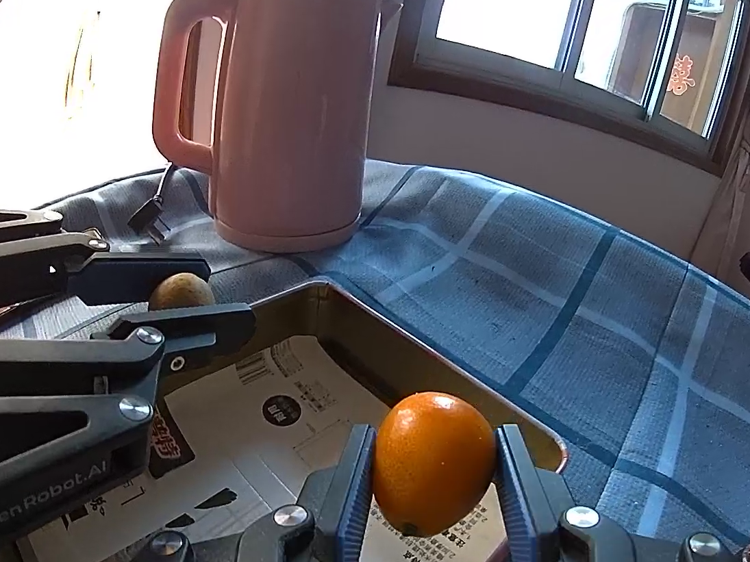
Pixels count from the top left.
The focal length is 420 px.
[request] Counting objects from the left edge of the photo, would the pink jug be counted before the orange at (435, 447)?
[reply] Yes.
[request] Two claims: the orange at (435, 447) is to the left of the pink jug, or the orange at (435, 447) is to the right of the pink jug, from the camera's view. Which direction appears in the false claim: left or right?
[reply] Left.
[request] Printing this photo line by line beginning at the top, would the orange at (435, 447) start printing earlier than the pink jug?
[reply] No.
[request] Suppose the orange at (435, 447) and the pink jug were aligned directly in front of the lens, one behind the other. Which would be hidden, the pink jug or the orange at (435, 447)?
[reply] The pink jug.
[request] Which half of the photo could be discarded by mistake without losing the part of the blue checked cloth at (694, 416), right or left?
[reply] Left.
